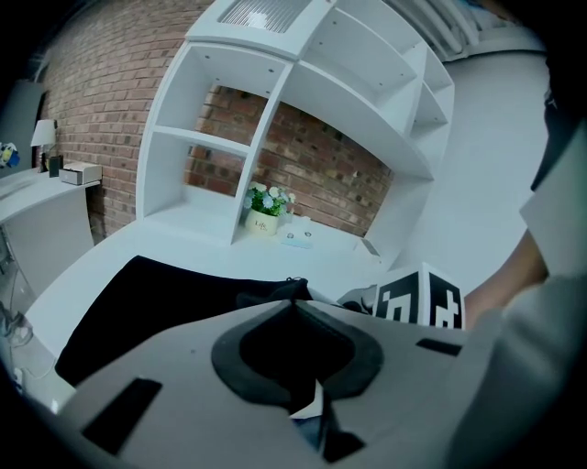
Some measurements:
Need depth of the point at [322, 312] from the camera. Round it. 9 cm
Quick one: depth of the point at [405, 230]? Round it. 56 cm
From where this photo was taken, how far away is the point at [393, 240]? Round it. 61 cm
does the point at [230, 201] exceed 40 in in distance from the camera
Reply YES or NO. NO
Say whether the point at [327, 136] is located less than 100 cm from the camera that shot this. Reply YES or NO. YES
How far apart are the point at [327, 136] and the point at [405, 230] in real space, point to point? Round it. 59 cm
